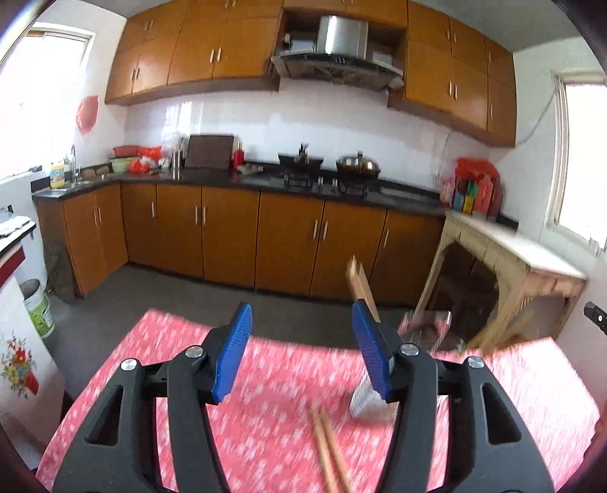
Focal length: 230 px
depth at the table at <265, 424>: 0.26 m.
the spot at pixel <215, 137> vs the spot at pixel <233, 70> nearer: The spot at pixel <233, 70>.
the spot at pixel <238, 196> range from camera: 1.32 m.
